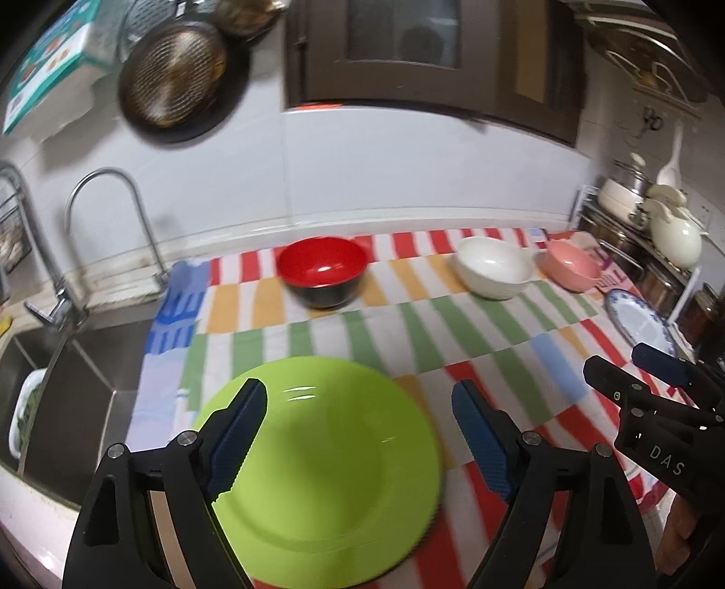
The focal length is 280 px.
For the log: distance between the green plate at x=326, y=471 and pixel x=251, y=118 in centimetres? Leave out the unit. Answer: 45
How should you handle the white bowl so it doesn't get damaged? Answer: Grip its rim gently and keep it level.
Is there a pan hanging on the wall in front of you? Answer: Yes, a dark pan is hanging on the wall at the upper left.
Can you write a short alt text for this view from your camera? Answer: Robot grippers reach over a kitchen counter set with a plate and bowls on a colorful striped cloth.
